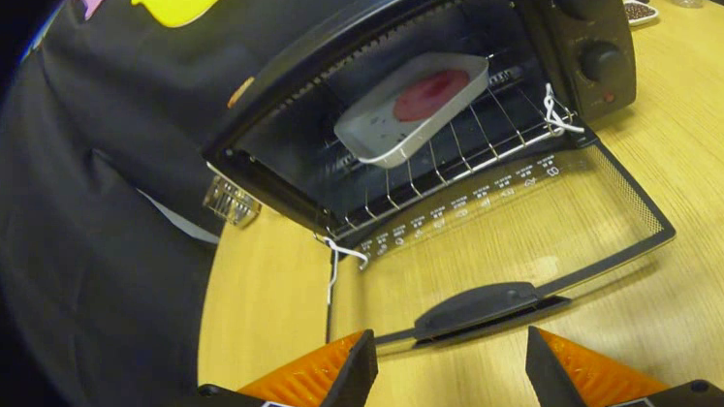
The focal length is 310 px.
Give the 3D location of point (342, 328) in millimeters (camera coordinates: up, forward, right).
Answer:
(-131, 269, -25)

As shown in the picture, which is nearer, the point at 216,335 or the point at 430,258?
the point at 430,258

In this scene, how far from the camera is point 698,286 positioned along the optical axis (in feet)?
0.30

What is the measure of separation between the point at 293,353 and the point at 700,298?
35.9 centimetres

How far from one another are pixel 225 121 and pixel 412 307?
0.23 meters

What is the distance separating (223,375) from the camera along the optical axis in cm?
37.6

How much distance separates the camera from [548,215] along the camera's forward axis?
0.21 m

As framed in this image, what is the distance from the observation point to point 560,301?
15.1cm

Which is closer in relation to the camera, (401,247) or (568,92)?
(568,92)

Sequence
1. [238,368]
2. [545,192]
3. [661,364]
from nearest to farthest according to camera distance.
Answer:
[661,364], [545,192], [238,368]

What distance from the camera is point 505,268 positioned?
0.20 meters

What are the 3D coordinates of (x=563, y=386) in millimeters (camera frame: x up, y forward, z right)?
(-76, 74, 64)

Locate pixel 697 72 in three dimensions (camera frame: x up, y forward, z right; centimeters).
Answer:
(18.5, 15.8, 35.4)

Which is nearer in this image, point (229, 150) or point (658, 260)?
point (658, 260)

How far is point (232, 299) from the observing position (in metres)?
0.49

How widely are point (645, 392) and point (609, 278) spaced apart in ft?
0.38

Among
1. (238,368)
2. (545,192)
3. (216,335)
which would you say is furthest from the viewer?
(216,335)

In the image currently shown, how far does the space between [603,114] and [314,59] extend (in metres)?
0.23

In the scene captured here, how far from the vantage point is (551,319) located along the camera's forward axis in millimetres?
154

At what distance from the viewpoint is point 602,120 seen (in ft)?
0.73

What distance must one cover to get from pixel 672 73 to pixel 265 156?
17.80 inches

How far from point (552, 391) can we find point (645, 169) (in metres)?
0.21

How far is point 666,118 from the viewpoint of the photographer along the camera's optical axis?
0.560ft
